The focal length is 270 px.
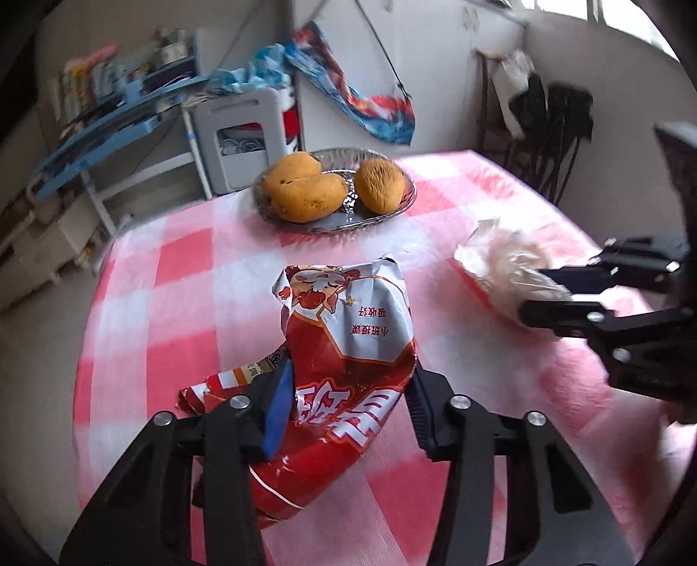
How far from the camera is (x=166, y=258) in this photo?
0.658 feet

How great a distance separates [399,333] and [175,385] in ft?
0.439

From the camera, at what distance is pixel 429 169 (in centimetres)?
29.7

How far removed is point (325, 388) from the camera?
0.101 m

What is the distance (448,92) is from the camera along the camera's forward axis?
959 mm

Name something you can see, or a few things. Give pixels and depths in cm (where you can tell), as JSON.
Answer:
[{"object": "white wad", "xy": [500, 266], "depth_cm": 14.9}, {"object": "pink checked tablecloth", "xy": [183, 270], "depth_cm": 19.2}, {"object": "glass dish", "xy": [404, 204]}]

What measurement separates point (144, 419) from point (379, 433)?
0.138 m

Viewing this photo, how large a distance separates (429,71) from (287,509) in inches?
53.11

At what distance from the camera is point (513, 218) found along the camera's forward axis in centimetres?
23.3

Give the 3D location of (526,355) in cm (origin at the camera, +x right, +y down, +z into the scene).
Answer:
(11.4, 4.6, 13.9)

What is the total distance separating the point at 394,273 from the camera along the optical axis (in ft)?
0.387

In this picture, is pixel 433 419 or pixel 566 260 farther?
pixel 566 260

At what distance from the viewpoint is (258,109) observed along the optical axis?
779 mm

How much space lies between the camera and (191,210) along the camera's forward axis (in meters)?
0.249

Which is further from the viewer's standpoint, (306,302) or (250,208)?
(250,208)

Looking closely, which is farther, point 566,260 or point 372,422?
point 566,260

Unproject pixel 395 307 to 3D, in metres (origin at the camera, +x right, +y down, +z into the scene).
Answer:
(0.019, 0.010, 0.106)

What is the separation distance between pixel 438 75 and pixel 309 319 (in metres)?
1.304
